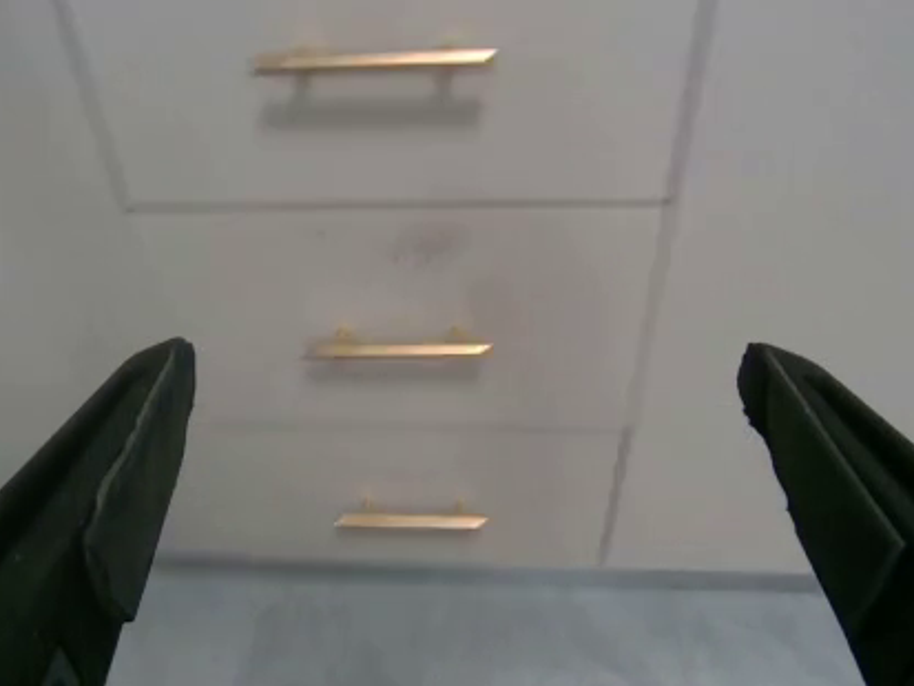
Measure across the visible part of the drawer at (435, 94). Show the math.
Real size ≈ 37.1 cm
Edge pixels: (96, 94), (678, 94)
Size in the image = 678 - 96 = 582 px
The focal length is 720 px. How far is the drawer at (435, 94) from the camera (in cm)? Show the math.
Distance = focal length · real size / size in the image = 720 · 37.1 / 582 = 45.9 cm
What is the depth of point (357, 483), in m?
0.70
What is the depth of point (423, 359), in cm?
59.0
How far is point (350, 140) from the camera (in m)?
0.48
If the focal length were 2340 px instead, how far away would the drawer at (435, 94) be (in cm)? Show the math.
Distance = focal length · real size / size in the image = 2340 · 37.1 / 582 = 149.2 cm
